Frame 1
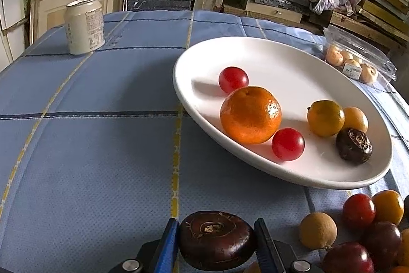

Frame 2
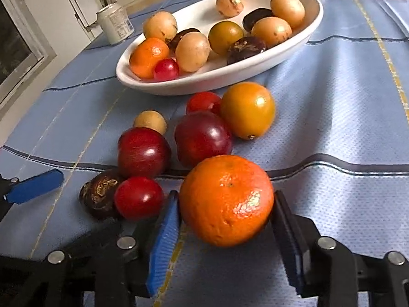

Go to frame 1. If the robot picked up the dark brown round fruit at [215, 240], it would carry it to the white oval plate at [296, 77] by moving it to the right in the frame.
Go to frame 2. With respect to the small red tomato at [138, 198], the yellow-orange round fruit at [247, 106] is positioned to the right in the frame.
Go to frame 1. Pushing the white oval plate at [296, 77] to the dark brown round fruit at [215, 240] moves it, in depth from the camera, closer
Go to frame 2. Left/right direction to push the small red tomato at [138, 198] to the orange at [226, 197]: right.
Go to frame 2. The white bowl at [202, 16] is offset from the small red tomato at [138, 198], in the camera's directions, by 16 mm right, 231 mm up and 212 mm forward.
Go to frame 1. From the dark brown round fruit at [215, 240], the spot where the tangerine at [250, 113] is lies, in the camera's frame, 25 mm right, 73 mm up and 52 mm forward.
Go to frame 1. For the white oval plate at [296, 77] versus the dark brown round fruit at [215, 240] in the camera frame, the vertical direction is up.
